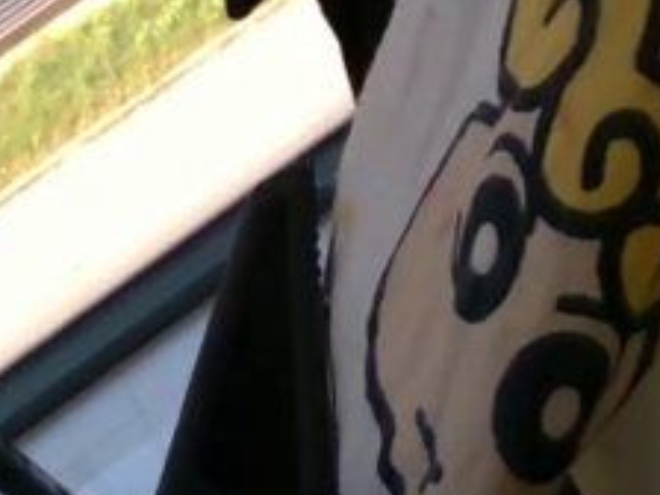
I'd like the distance from the camera to the surface at (x=145, y=331).
[A] 2.05 m
[B] 1.30 m
[C] 3.25 m
-> [B] 1.30 m
Please report the distance between the lens and the surface at (x=95, y=458).
[A] 0.30 m
[B] 0.60 m
[C] 1.21 m
[D] 2.44 m
-> [C] 1.21 m
please estimate depth for the surface at (x=51, y=352)
[A] 1.85 m
[B] 1.29 m
-> [B] 1.29 m
i need the depth for the surface at (x=89, y=408)
[A] 1.26 m
[B] 0.71 m
[C] 0.23 m
[D] 0.40 m
-> [A] 1.26 m
Estimate the distance that separates the surface at (x=95, y=458) and the surface at (x=51, y=352).
[A] 0.17 m
[B] 0.10 m
-> [A] 0.17 m
How far from the surface at (x=145, y=331) is the surface at (x=89, y=408)?
[A] 0.13 m
[B] 0.06 m
-> [A] 0.13 m
